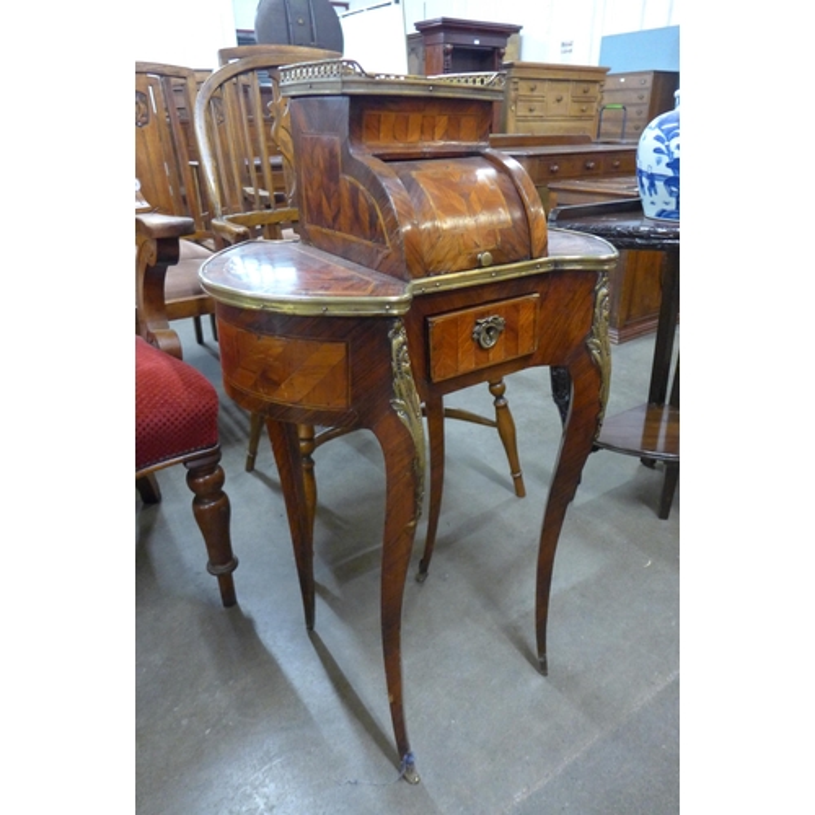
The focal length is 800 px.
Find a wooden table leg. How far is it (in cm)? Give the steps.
Pixel: (398, 524)
Endpoints: (401, 325), (405, 778)
Apparent size = sqrt((405 - 401)^2 + (778 - 325)^2) = 453 px
True size ≈ 61.2 cm
Distance from the camera = focal length * true size / apparent size = 800 * 61.2 / 453 = 108.1 cm
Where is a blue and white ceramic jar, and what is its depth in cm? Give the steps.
Pixel: (660, 165)
Endpoints: (657, 219), (677, 92)
Apparent size = sqrt((677 - 657)^2 + (219 - 92)^2) = 129 px
True size ≈ 24.8 cm
Distance from the camera = focal length * true size / apparent size = 800 * 24.8 / 129 = 153.8 cm
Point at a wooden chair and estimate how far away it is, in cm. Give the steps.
Pixel: (250, 160)
Endpoints: (243, 46), (253, 466)
Apparent size = sqrt((253 - 243)^2 + (466 - 46)^2) = 420 px
True size ≈ 106.7 cm
Distance from the camera = focal length * true size / apparent size = 800 * 106.7 / 420 = 203.2 cm
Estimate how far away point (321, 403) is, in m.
1.048
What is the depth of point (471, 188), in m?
1.095
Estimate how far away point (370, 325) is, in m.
0.995
